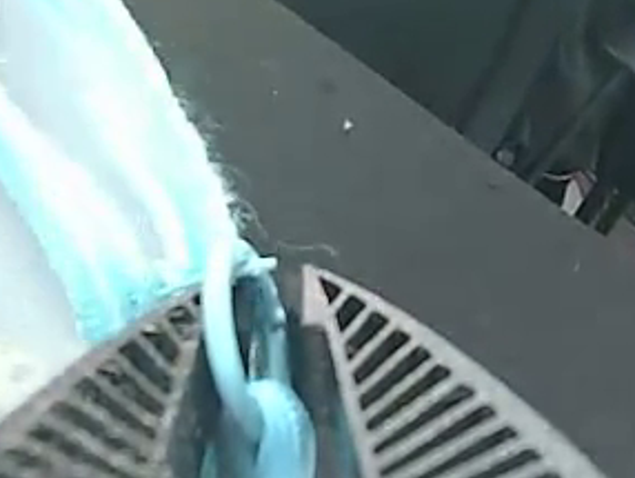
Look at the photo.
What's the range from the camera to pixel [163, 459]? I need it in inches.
Pixel [163, 459] sits 3.9 inches from the camera.

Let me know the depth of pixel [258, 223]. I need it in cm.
Seen from the camera, pixel [258, 223] lies at a depth of 45.1 centimeters.

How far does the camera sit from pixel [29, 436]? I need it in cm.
Relative to the camera, pixel [29, 436] sits at a depth of 9.9 centimeters.

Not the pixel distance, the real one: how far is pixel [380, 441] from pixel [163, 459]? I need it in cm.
The real-world distance between pixel [380, 441] and pixel [163, 459] is approximately 2.1 centimeters.

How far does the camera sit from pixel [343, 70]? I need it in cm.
The camera is separated from pixel [343, 70] by 54.8 centimeters.

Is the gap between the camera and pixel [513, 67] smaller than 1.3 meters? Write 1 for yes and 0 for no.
1

